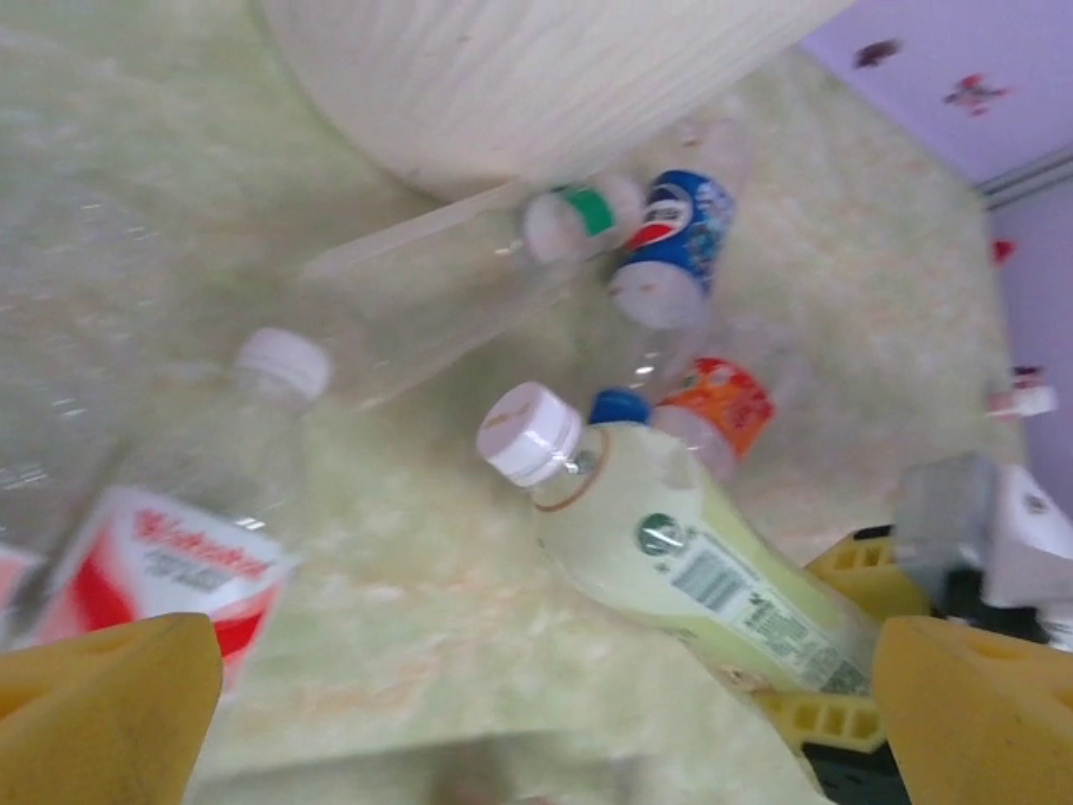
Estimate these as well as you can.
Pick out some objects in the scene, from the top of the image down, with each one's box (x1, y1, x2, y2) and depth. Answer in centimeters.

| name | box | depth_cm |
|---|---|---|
| clear plastic bottle | [587, 119, 751, 421] | 37.2 |
| blue Pepsi bottle | [609, 119, 751, 329] | 35.9 |
| clear plastic bottle | [285, 174, 644, 404] | 31.7 |
| clear plastic bottle | [649, 319, 810, 481] | 35.3 |
| clear plastic bottle | [27, 329, 330, 684] | 19.7 |
| orange label bottle | [659, 357, 776, 458] | 35.5 |
| clear plastic bottle | [476, 382, 879, 693] | 20.1 |

